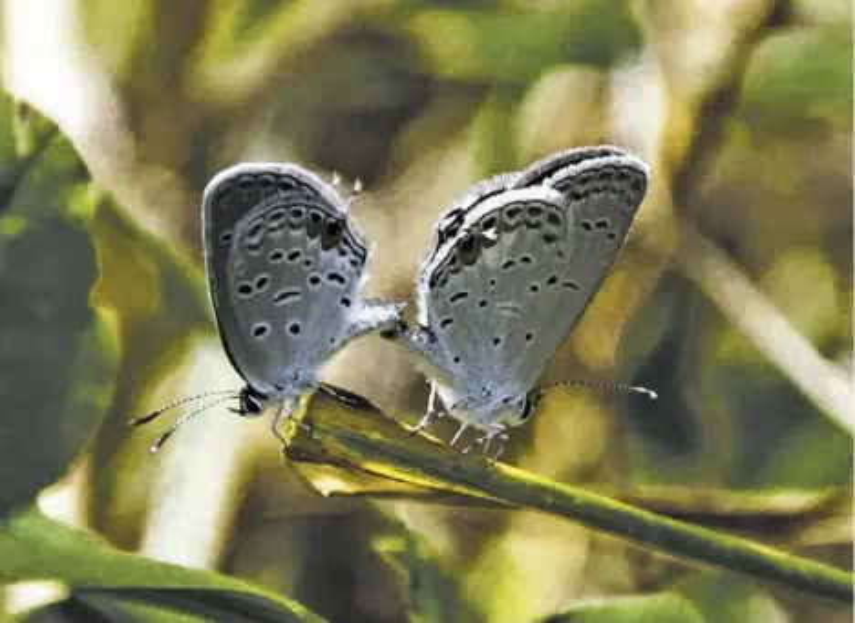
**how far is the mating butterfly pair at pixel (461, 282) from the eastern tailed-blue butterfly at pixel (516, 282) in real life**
Estimated: 3 millimeters.

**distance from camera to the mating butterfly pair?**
I'd estimate 93 millimeters.

